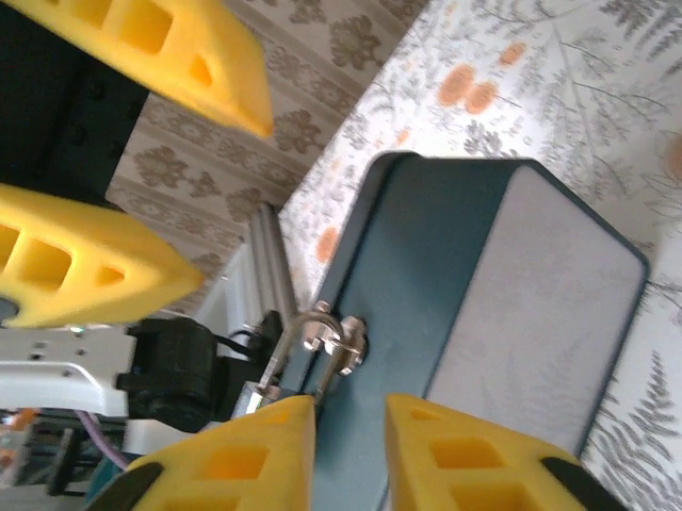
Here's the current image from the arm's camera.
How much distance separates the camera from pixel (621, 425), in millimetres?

about 189 millimetres

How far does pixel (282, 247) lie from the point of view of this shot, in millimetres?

about 575 millimetres

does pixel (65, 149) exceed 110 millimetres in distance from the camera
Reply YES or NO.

YES

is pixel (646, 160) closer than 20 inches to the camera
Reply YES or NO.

YES

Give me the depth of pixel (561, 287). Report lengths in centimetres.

about 15.6 centimetres

